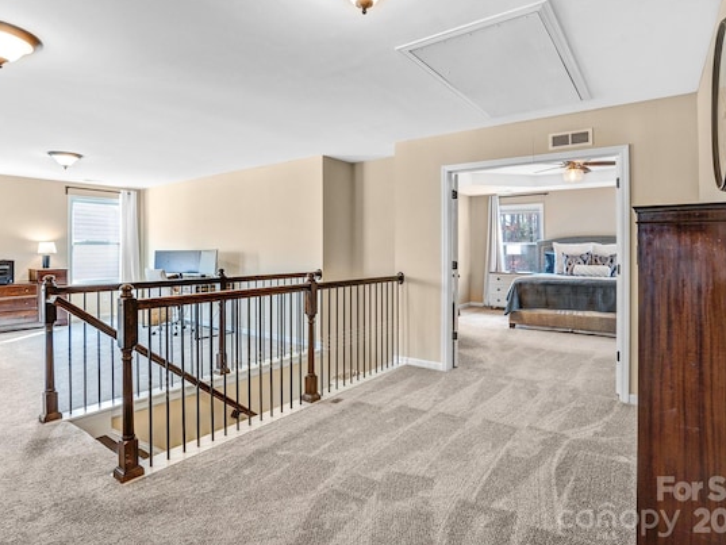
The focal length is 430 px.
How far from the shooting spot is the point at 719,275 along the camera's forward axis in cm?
128

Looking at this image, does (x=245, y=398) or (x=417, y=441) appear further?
(x=245, y=398)

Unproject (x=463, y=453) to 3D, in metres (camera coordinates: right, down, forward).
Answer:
(0.57, 1.03, 2.42)

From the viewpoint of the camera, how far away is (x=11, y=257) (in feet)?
21.4

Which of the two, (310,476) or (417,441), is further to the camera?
(417,441)

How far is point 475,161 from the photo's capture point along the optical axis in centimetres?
393

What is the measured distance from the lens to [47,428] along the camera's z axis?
2.86m

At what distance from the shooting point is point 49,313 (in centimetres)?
281

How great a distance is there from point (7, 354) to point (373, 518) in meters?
5.05

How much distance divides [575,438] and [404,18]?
8.46 ft

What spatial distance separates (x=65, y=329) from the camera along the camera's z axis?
256 inches

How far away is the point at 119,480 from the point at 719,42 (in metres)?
3.51

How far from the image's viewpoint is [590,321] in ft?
19.3

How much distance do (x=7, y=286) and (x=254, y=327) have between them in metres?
3.52

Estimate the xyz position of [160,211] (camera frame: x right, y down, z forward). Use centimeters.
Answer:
(-364, -109, 763)

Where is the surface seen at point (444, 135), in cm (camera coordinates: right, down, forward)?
(79, -132, 411)

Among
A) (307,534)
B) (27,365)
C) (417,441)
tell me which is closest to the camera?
(307,534)

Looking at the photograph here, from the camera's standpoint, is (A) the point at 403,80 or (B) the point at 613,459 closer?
(B) the point at 613,459

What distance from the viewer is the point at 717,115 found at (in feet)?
6.83

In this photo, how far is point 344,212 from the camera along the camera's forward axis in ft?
18.5

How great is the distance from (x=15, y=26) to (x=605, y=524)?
12.0 ft

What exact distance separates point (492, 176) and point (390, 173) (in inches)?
119

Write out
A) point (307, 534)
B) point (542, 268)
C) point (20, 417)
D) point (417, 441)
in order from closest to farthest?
point (307, 534)
point (417, 441)
point (20, 417)
point (542, 268)
